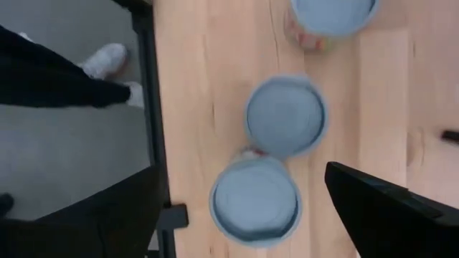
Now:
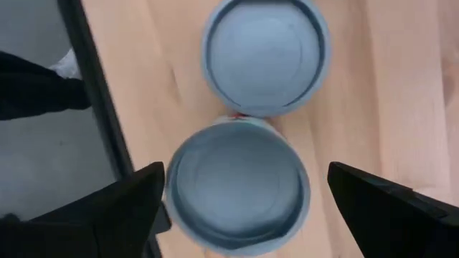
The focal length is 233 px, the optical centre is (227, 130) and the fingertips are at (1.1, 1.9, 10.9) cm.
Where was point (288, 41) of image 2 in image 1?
[301, 109]
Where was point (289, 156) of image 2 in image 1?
[291, 186]
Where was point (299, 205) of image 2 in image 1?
[293, 220]
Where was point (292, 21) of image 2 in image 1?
[305, 98]
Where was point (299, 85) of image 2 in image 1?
[305, 139]
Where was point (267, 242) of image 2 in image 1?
[271, 238]
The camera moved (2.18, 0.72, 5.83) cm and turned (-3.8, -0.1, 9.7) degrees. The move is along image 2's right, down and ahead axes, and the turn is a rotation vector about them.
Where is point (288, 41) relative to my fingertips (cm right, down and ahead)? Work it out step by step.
Same point in image 1: (301, 109)
Lens distortion: small
With the camera's turn undone = (301, 109) rotated by (3.8, 0.1, -9.7) degrees = (296, 81)
Parallax in y = 81 - 41 = 40 px
Pixels from centre = 81 - 130 = -49 px
Depth = (focal length * move down - pixels from centre * move ahead) / parallax = (233 * 0.72 - (-49) * 5.83) / 40 = (167.76 - (-285.67)) / 40 = 453.43 / 40 = 11.3 cm
Right of the camera = (x - centre x) * depth / focal length = (288 - 227) * 11.3 / 233 = 3.0 cm
Down from the camera = (y - centre y) * depth / focal length = (41 - 130) * 11.3 / 233 = -4.3 cm
From the fingertips = (right, down, depth) - fingertips = (3.0, -4.3, 11.3) - (1.1, 1.9, 10.9) = (1.9, -6.2, 0.4) cm
Between the fingers? no
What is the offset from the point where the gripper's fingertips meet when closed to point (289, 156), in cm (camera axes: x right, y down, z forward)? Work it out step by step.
Same point in image 1: (291, 186)
Lens distortion: small
With the camera's turn undone = (291, 186) rotated by (3.8, 0.1, -9.7) degrees = (298, 159)
Parallax in x = 298 - 289 = 9 px, too small to triangulate
Estimated depth: about 9.7 cm
Right of the camera = (x - centre x) * depth / focal length = (289 - 227) * 9.7 / 233 = 2.6 cm
Down from the camera = (y - centre y) * depth / focal length = (156 - 130) * 9.7 / 233 = 1.1 cm
From the fingertips = (right, down, depth) - fingertips = (2.6, 1.1, 9.7) - (1.1, 1.9, 10.9) = (1.5, -0.8, -1.2) cm
Between the fingers? maybe
